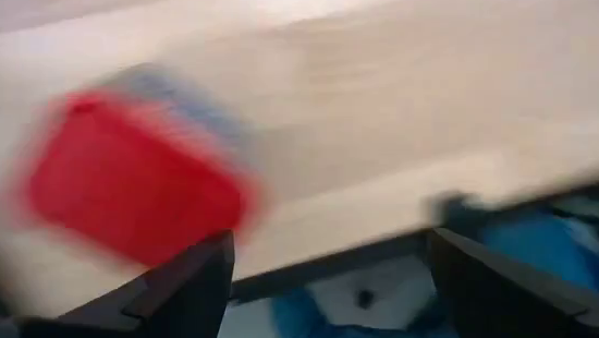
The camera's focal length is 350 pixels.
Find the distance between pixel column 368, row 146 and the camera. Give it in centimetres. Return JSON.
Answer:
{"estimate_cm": 20.5}
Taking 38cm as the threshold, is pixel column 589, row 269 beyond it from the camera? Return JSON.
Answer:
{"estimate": false}
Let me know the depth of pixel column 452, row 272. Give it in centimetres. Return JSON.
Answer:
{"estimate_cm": 8.9}
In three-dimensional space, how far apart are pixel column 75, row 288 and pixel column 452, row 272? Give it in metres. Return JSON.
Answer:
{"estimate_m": 0.221}
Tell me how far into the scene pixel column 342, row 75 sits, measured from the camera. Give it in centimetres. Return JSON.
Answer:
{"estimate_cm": 18.6}
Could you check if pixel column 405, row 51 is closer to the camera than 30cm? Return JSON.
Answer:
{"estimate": true}
